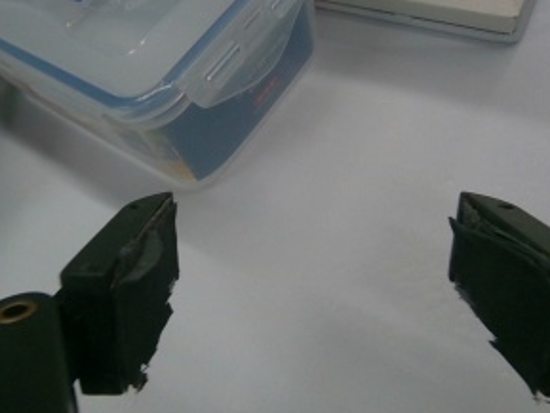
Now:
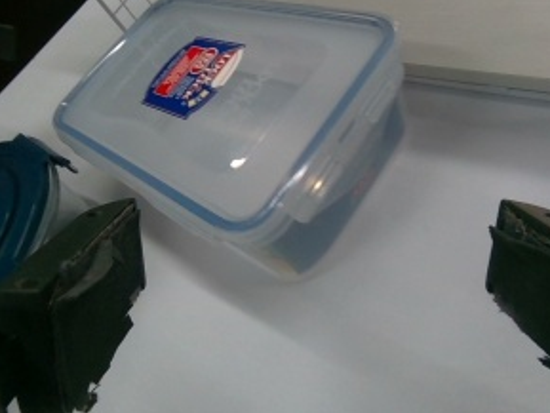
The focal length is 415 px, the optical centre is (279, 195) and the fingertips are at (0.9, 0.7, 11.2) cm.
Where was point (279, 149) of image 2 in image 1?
[178, 32]
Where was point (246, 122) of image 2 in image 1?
[146, 5]
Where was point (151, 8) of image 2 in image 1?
out of view
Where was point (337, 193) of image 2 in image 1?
[239, 87]
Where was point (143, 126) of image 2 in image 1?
[30, 8]
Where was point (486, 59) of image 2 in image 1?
out of view
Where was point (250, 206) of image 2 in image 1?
[142, 84]
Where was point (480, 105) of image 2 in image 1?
[385, 33]
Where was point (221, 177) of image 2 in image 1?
[113, 58]
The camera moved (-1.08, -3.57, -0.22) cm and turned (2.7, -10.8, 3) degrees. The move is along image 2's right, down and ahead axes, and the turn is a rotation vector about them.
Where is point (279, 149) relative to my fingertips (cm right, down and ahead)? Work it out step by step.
Match in image 1: (178, 32)
Lens distortion: small
With the camera's turn undone = (178, 32) rotated by (-2.7, 10.8, -3) degrees = (252, 62)
Disparity in y = 62 - 149 = -87 px
Pixels from centre = 62 - 195 = -133 px
Depth = (focal length * move down - pixels from centre * move ahead) / disparity = (415 * (-3.57) - (-133) * (-0.22)) / (-87) = (-1481.55 - 29.26) / (-87) = -1510.81 / (-87) = 17.4 cm
Right of the camera = (x - centre x) * depth / focal length = (279 - 279) * 17.4 / 415 = 0.0 cm
Down from the camera = (y - centre y) * depth / focal length = (149 - 195) * 17.4 / 415 = -1.9 cm
Offset = (right, down, depth) - fingertips = (0.0, -1.9, 17.4) - (0.9, 0.7, 11.2) = (-0.9, -2.6, 6.2) cm
If I closed now, would that point be between the fingertips? no
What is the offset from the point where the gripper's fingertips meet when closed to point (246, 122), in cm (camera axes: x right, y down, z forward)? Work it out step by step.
Match in image 1: (146, 5)
Lens distortion: small
With the camera's turn undone = (146, 5) rotated by (-2.7, 10.8, -3) degrees = (221, 40)
Disparity in y = 40 - 122 = -82 px
Pixels from centre = 40 - 195 = -155 px
Depth = (focal length * move down - pixels from centre * move ahead) / disparity = (415 * (-3.57) - (-155) * (-0.22)) / (-82) = (-1481.55 - 34.1) / (-82) = -1515.65 / (-82) = 18.5 cm
Right of the camera = (x - centre x) * depth / focal length = (246 - 279) * 18.5 / 415 = -1.5 cm
Down from the camera = (y - centre y) * depth / focal length = (122 - 195) * 18.5 / 415 = -3.3 cm
Offset = (right, down, depth) - fingertips = (-1.5, -3.3, 18.5) - (0.9, 0.7, 11.2) = (-2.4, -4.0, 7.3) cm
If I closed now, would that point be between the fingertips? no
